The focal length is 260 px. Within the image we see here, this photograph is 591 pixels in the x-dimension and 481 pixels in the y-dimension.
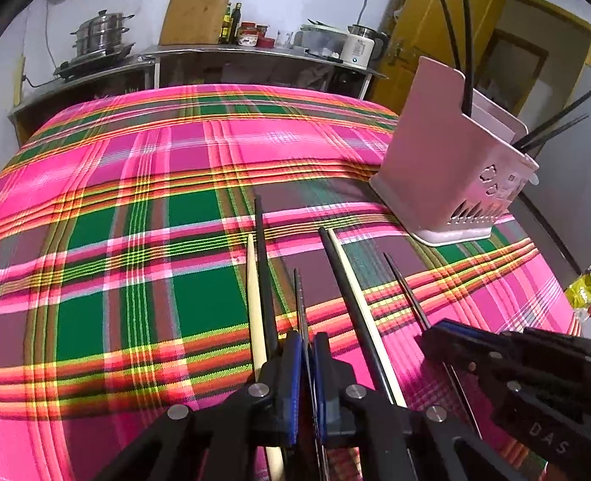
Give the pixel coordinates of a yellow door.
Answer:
(460, 26)

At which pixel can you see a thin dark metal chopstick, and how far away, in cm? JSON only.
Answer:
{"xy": [298, 297], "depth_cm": 14.1}

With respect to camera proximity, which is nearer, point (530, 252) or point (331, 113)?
point (530, 252)

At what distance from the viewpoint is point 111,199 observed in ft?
0.54

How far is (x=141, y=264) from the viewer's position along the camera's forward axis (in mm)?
135

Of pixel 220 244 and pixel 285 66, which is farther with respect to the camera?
pixel 285 66

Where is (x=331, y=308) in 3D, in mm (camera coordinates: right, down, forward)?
(20, 38, 141)

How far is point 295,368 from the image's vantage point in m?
0.09

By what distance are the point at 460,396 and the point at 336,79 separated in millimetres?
1693

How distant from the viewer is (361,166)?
0.27m

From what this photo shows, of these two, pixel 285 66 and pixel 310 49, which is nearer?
pixel 310 49

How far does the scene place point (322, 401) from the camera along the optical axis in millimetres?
70

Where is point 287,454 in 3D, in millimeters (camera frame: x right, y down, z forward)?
(-5, 89, 83)

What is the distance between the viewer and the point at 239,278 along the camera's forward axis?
143 millimetres

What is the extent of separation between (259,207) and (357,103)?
47.1 cm

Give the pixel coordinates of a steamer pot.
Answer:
(100, 33)

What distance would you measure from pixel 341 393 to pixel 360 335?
0.06 meters

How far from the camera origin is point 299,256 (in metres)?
0.16

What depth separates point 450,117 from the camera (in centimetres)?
15.1

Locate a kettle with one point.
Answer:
(360, 43)

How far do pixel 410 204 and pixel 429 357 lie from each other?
13.1cm

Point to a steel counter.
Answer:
(212, 48)
